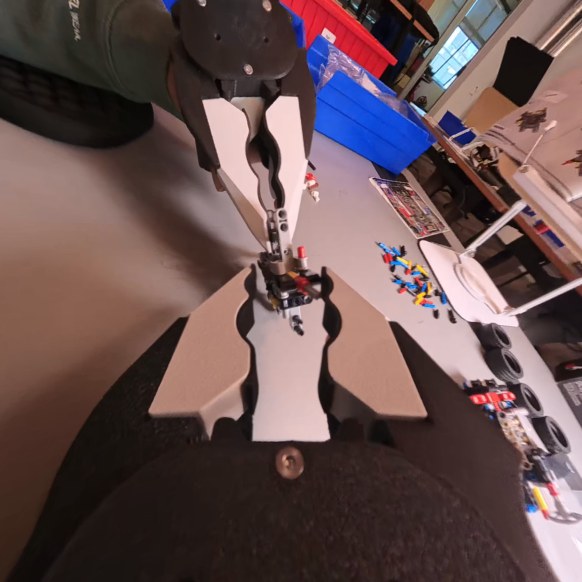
Between the spot at pixel (72,115) and the red plastic bin at (343,41), the lens is nearest to the spot at pixel (72,115).
The z-distance from the camera to the brown cardboard box at (486,108) is 1646mm.
The distance between the camera and the spot at pixel (126,160) comes out to 228mm.
Looking through the camera, the spot at pixel (439,208) is about 2528mm away.
The camera depth at the spot at pixel (346,242) is 337mm.
Measured from the camera, the spot at pixel (161,127) sits behind the spot at pixel (120,403) by 214mm.
Looking through the camera, the spot at pixel (534,330) is about 1528mm away.
